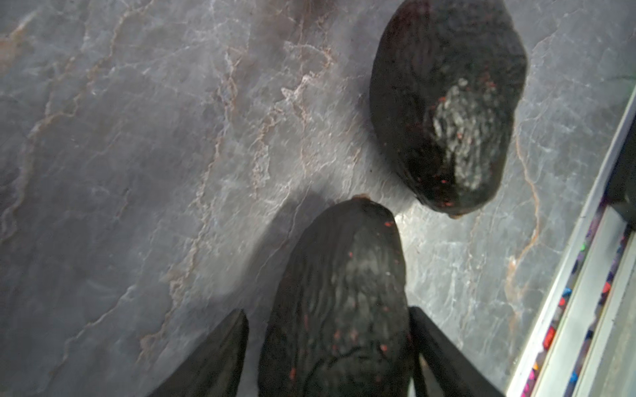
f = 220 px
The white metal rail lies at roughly 155 millimetres from the camera.
